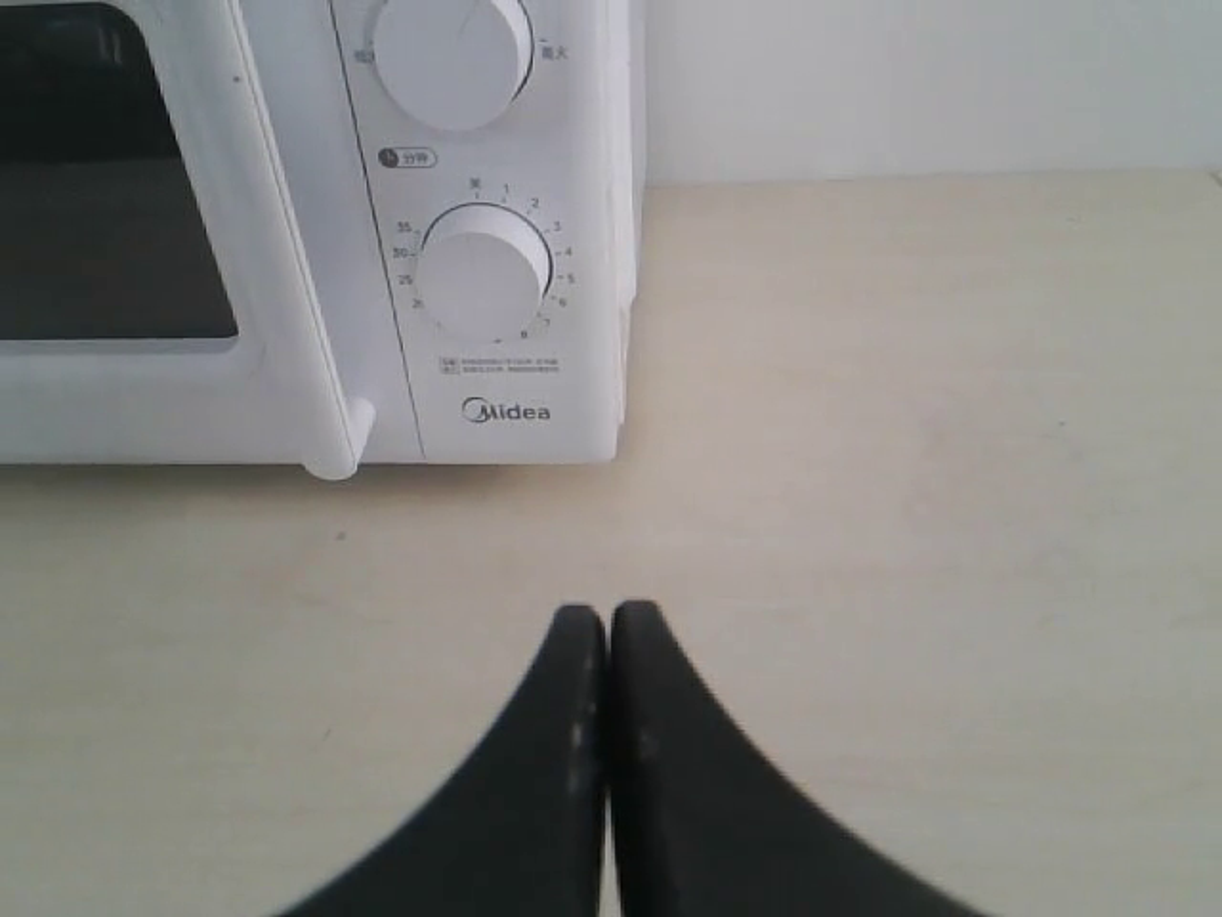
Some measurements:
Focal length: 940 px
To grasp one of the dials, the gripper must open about 43 millimetres.
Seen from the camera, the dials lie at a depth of 318 millimetres.
